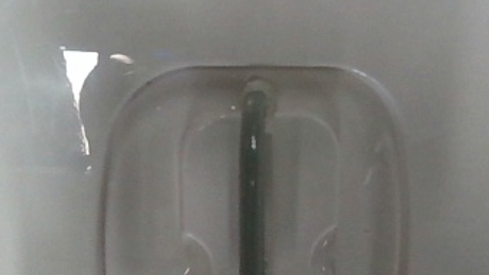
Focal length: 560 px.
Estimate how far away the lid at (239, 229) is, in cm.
18.1
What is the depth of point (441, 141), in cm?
18.1
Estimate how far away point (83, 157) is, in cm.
17.1
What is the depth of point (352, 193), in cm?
18.3
